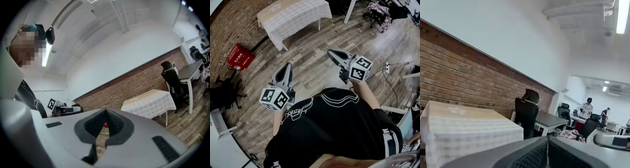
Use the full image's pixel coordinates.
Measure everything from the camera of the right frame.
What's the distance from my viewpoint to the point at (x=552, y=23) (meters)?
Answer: ~2.135m
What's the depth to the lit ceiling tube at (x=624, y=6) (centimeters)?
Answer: ~86.5cm
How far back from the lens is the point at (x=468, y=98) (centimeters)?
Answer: ~130.8cm
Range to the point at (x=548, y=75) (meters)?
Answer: ~2.436m
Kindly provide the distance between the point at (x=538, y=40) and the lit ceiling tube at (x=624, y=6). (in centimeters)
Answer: ~165.0cm
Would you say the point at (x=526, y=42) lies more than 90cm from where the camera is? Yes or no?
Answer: yes
